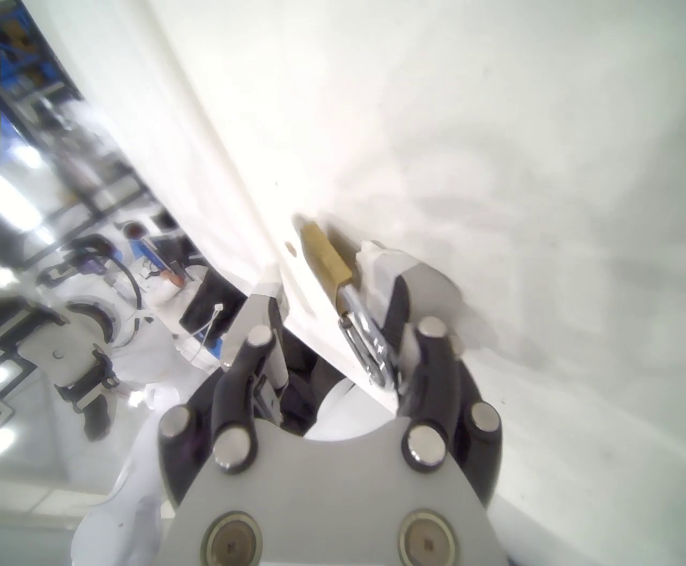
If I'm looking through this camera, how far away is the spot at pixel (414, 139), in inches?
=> That's 2.5in.
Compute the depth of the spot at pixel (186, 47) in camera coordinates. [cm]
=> Estimated at 9.9cm.
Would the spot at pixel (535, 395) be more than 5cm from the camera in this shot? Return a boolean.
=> true
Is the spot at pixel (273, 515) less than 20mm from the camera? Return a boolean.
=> false
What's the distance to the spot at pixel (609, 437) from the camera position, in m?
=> I'd say 0.082m.
